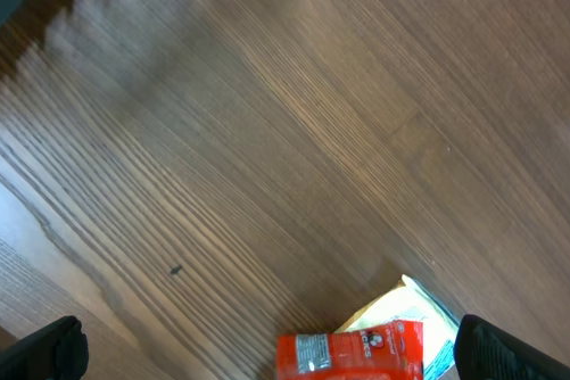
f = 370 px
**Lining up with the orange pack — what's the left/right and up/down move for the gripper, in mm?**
right: 75 mm; down: 213 mm

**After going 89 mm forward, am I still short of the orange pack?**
yes

